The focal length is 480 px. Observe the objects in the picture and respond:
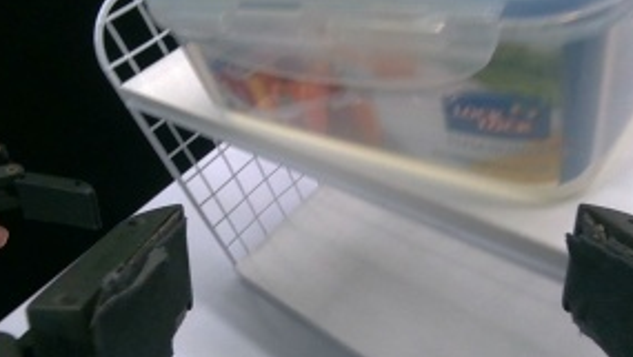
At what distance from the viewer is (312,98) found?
0.182 meters

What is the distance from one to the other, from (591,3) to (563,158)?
0.045 meters

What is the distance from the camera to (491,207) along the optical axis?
148 millimetres

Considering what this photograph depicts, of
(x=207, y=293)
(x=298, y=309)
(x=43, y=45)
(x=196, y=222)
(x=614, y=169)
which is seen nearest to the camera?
(x=614, y=169)

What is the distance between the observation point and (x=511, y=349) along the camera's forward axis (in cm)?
29.8

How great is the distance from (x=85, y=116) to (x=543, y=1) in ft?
3.997

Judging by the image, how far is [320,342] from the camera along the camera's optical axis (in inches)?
14.39

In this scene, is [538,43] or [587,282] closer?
[587,282]

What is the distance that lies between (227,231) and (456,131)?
1.259 ft

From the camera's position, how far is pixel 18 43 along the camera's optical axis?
1065 mm

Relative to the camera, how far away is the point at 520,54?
0.375 feet

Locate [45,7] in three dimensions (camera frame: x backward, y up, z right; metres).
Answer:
(-1.076, 0.366, -0.580)

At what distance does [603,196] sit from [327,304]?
26.3cm

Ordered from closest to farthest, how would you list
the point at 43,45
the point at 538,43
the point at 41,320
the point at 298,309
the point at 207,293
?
the point at 41,320 → the point at 538,43 → the point at 298,309 → the point at 207,293 → the point at 43,45

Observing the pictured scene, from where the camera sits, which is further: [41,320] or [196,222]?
[196,222]

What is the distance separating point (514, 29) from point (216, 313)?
1.218 ft

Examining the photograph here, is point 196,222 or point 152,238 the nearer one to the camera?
point 152,238

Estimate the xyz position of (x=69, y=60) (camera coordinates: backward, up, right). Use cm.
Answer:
(-114.4, 26.9, -56.5)

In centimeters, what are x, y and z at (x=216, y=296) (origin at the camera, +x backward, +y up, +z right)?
(-43.7, -10.7, -9.0)

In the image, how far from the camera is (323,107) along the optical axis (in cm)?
18.1

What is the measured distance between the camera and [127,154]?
1.178 metres

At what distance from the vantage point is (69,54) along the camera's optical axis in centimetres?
114.0

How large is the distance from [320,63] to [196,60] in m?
0.086
